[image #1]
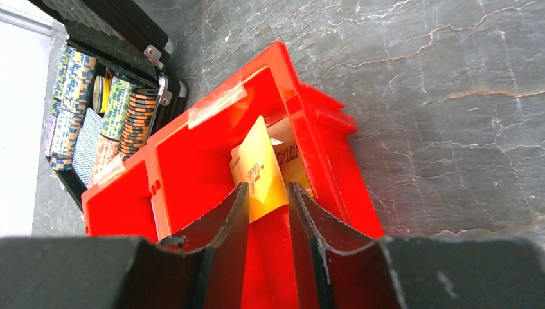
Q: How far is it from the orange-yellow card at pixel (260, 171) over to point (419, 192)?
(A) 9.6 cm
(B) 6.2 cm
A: (A) 9.6 cm
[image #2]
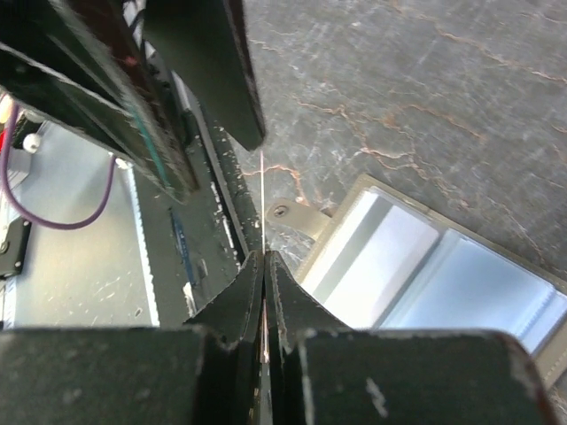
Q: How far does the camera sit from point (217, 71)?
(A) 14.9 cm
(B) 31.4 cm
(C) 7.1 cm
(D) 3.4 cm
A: (A) 14.9 cm
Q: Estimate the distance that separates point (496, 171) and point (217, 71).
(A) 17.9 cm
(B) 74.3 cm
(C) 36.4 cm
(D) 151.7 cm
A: (A) 17.9 cm
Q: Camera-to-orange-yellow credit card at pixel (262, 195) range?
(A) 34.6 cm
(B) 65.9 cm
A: (A) 34.6 cm
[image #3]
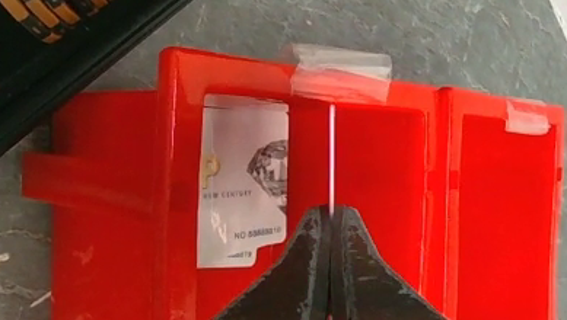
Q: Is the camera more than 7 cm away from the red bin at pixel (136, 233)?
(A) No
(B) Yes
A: (B) Yes
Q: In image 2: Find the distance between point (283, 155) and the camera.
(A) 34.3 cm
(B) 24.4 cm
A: (A) 34.3 cm
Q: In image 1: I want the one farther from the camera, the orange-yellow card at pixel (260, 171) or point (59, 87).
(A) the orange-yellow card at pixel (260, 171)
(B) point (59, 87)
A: (B) point (59, 87)
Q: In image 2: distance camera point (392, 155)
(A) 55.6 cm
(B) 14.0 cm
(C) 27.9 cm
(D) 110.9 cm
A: (C) 27.9 cm
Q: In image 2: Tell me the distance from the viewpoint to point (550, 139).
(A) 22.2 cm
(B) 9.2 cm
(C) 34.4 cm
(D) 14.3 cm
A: (A) 22.2 cm
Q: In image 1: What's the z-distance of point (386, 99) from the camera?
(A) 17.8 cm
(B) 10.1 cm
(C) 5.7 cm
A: (A) 17.8 cm
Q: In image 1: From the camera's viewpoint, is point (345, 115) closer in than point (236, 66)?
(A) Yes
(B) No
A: (A) Yes
